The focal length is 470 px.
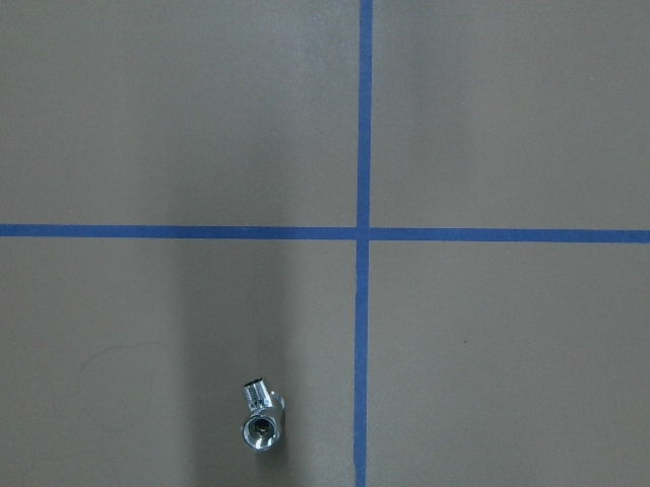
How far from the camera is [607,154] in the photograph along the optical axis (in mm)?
369

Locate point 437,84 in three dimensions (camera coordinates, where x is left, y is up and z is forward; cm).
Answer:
(-8.9, 12.5, 37.2)

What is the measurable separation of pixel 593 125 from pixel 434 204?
140mm

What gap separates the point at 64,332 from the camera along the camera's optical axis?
15.01 inches

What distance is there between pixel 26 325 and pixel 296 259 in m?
0.227

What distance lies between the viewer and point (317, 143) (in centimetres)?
37.5

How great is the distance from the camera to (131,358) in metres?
0.380

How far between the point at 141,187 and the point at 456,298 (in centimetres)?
26.9

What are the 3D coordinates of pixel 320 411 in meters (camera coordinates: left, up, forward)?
(0.004, -0.136, 0.376)

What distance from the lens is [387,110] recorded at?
0.374 meters

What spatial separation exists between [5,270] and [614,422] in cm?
50.6

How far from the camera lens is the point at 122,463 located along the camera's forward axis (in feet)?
1.250

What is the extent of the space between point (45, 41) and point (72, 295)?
0.209 meters

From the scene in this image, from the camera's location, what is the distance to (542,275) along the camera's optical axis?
0.371m

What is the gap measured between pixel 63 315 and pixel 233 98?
0.733ft

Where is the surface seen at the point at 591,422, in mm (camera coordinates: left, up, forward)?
(-211, -144, 371)

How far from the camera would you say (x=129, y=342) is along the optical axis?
1.248 feet

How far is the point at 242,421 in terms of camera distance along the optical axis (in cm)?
37.8
